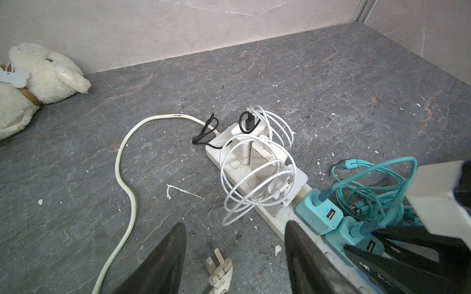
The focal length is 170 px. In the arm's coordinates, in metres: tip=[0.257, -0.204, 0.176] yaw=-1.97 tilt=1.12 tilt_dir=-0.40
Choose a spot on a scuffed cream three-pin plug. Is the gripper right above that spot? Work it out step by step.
Scuffed cream three-pin plug: at (220, 269)
Spot straight below the gripper: (234, 257)
Offset right in the image ≈ -0.016 m
Offset up in the image ≈ -0.012 m
Image right, in the arm's axes = (cos(yaw), sin(yaw)) = (cos(-1.97), sin(-1.97)) = (-0.389, -0.921)
Image up, in the arm's axes = (-sin(yaw), cos(yaw)) = (0.921, -0.389)
Move = offset right · image right + offset up · image up = -0.016 · (-0.389, -0.921) + (-0.012) · (0.921, -0.389) = (-0.005, 0.019) m
Target = tip + move = (0.257, -0.204) + (-0.005, 0.019) = (0.252, -0.185) m
Distance to move = √((-0.005)² + 0.019²) = 0.01965 m
Lined up (within 0.02 m)? 0.01965 < 0.02, so yes
